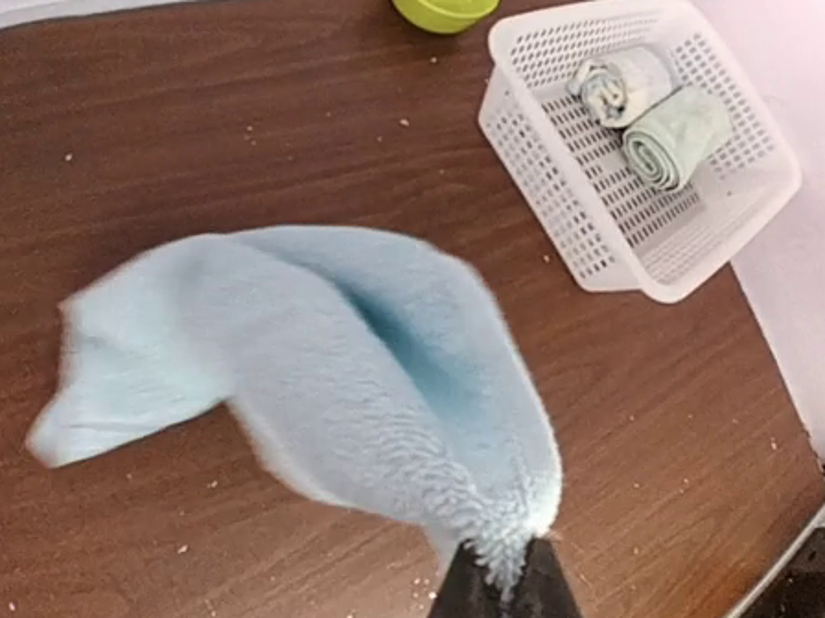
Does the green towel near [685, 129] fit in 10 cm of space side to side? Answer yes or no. Yes
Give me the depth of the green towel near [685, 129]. Maybe 0.61 m.
